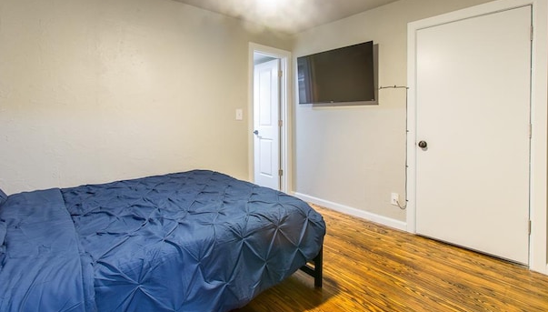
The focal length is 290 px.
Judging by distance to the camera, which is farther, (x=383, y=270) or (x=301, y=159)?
(x=301, y=159)

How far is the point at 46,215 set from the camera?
5.08 feet

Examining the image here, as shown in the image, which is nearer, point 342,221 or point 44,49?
point 44,49

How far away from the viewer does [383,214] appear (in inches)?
124

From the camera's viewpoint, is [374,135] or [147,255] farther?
[374,135]

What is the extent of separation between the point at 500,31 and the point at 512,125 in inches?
29.3

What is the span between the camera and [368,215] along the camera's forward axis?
10.7 feet

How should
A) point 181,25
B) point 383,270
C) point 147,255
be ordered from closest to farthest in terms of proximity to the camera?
point 147,255, point 383,270, point 181,25

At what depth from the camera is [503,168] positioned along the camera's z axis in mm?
2310

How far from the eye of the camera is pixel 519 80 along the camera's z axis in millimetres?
2190

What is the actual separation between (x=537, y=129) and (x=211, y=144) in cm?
288

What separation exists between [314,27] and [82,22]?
98.2 inches

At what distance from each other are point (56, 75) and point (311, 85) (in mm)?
2556

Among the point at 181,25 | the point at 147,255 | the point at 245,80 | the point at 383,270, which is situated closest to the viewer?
the point at 147,255

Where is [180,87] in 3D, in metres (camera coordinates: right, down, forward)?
(-0.96, -0.70, 2.99)

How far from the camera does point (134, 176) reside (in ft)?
9.05

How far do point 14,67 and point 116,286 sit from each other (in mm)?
2014

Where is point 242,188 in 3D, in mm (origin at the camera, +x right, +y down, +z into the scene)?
(-235, 242, 2169)

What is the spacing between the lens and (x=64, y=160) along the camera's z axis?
2.37m

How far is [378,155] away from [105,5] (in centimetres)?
292

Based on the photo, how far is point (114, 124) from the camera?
260 centimetres

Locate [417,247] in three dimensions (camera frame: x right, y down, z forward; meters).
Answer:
(1.28, 0.81, 2.59)

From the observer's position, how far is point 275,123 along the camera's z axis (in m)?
4.15
